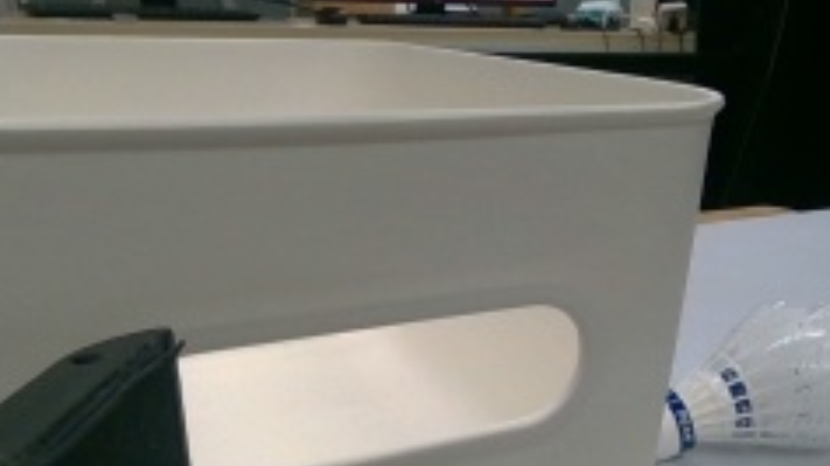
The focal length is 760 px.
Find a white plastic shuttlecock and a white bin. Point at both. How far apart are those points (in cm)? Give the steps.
White plastic shuttlecock: pixel (807, 380), depth: about 29.2 cm
White bin: pixel (26, 194), depth: about 10.2 cm
Difference in the image plane: about 19.5 cm
Depth difference = 29.2 - 10.2 = 19.0 cm
Straight-line distance = sqrt(difference in the image plane^2 + depth difference^2) = sqrt(19.5^2 + 19.0^2) = 27.2 cm
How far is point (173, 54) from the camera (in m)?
0.328
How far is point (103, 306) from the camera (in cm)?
11.1
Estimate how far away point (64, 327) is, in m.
0.110
